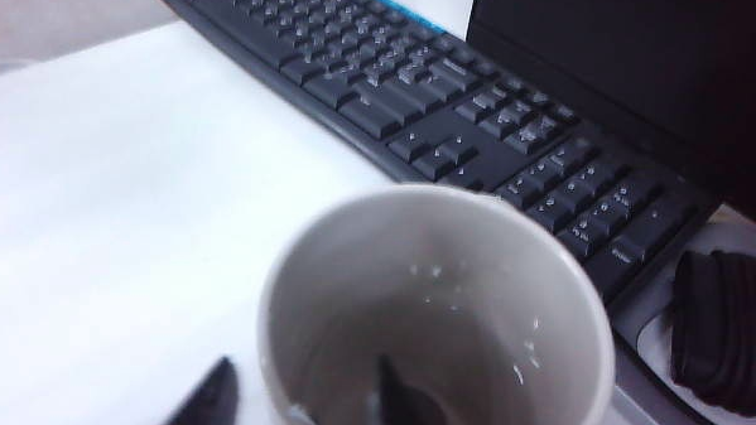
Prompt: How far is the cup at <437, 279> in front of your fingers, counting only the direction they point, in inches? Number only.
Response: 2.7

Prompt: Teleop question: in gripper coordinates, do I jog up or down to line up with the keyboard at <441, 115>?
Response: down

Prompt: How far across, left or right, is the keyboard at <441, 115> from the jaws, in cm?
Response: right 5.3

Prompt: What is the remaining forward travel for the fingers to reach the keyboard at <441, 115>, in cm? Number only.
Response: 24.3

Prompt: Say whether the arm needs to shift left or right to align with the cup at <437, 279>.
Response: right

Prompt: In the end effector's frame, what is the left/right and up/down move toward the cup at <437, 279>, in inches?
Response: right 1.3, down 1.9

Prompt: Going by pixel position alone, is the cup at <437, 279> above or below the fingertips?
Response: above

